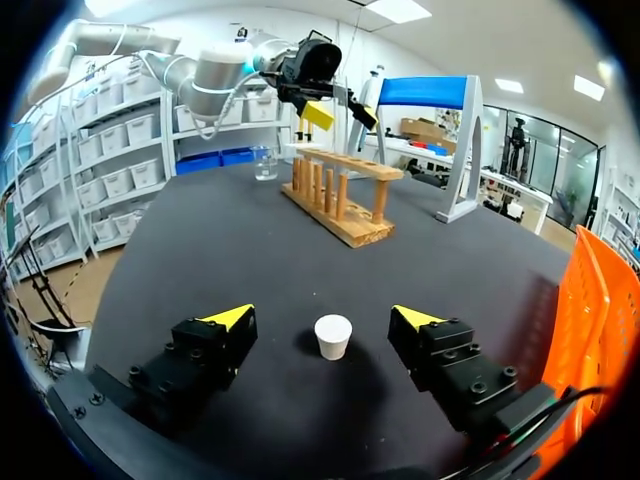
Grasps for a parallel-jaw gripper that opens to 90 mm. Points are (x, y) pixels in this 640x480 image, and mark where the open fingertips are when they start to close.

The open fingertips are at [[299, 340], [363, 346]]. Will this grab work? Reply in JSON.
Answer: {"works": true}

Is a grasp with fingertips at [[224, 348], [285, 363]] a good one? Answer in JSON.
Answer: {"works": false, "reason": "misses"}

